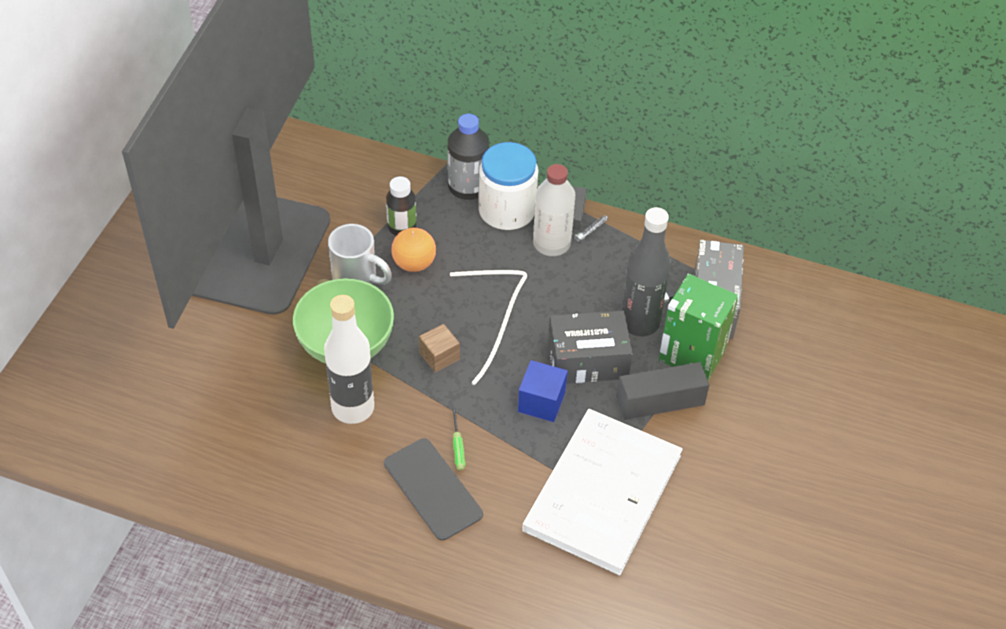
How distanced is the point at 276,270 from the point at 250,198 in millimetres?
148

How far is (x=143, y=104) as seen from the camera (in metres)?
2.21

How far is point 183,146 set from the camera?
179.7 centimetres

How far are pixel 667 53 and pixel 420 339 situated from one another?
26.43 inches

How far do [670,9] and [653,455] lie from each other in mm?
749

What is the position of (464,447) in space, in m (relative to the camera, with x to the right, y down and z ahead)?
(-0.053, 0.185, 1.973)

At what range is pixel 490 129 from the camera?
260.9 centimetres

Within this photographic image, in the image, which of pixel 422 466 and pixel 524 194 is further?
pixel 524 194

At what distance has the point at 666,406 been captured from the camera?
2.00 metres

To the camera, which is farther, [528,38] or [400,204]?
[528,38]

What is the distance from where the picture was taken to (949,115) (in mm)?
2228

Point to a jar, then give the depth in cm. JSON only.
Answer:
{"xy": [508, 185], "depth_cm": 214.3}

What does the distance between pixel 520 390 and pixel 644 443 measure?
0.607 feet

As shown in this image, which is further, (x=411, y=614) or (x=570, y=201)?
(x=570, y=201)

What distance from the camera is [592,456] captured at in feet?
6.38

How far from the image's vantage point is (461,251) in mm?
2192

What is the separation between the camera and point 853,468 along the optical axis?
1.97m

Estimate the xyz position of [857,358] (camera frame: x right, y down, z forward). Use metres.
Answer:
(0.519, 0.064, 2.085)
